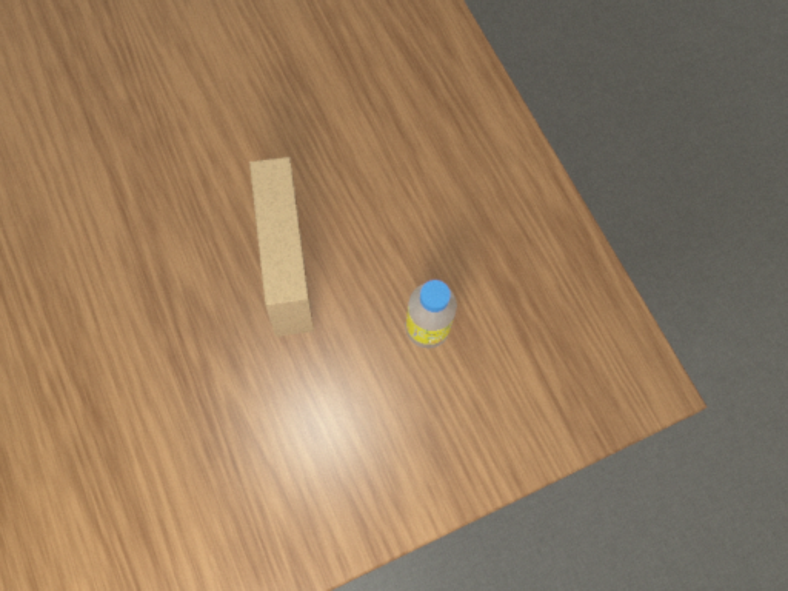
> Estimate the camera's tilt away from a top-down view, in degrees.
~21 degrees.
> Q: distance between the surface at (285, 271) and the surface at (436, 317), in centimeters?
~16.0 centimetres.
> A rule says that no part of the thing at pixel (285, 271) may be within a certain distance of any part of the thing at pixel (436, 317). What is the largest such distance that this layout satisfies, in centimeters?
~10.2 centimetres.
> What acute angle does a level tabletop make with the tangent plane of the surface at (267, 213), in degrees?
~0 degrees.
